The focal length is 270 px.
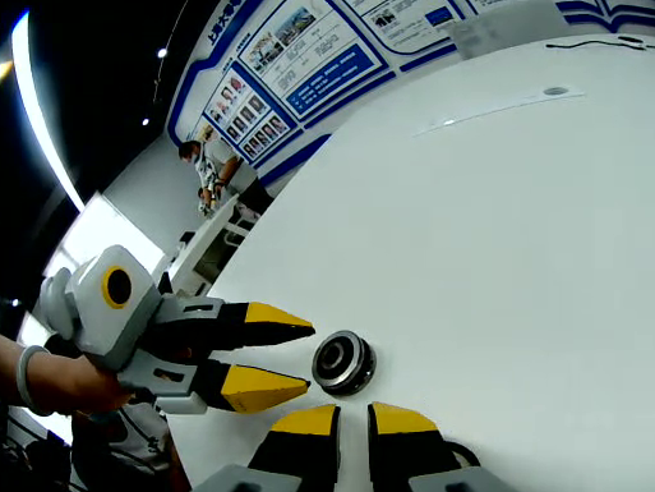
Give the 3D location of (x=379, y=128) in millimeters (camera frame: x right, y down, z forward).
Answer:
(115, -276, 580)

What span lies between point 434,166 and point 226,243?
2.070 meters

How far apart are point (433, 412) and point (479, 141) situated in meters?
0.290

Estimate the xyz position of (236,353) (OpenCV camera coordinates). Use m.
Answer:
(-0.114, 0.127, 0.299)

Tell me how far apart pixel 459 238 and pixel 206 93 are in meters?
3.599

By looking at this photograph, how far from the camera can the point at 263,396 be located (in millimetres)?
129

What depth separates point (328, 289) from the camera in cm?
26.0

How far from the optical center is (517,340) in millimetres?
107

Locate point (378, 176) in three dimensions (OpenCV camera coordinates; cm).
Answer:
(7.1, -10.0, 37.3)

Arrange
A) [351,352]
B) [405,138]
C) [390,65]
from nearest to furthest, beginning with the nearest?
[351,352] → [405,138] → [390,65]

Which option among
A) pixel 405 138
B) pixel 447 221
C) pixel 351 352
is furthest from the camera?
pixel 405 138

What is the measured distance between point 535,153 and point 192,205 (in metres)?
4.535

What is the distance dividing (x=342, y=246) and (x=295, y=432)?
238 mm

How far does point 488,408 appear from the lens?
3.72 inches

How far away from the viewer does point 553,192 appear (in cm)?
14.8

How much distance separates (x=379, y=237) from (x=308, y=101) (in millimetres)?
2552

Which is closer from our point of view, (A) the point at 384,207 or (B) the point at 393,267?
(B) the point at 393,267

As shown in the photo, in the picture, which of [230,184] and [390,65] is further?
[230,184]

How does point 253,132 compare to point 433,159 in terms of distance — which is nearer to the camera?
point 433,159

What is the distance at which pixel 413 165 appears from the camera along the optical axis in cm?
32.8

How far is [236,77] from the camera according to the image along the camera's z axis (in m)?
2.401

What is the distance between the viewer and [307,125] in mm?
2639

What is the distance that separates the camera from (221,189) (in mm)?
2109
